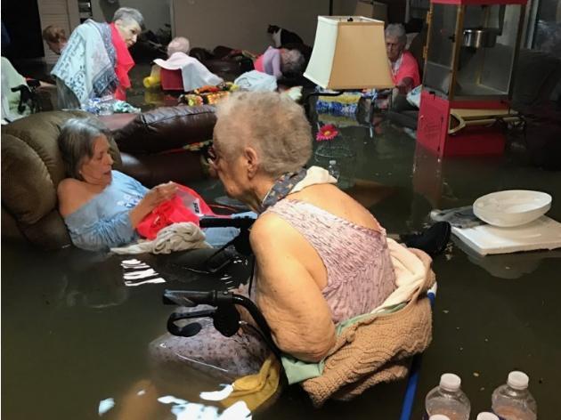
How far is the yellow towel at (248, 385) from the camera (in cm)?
157.7
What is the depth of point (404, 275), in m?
1.625
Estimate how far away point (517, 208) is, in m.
2.674
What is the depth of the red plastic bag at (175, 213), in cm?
244.9
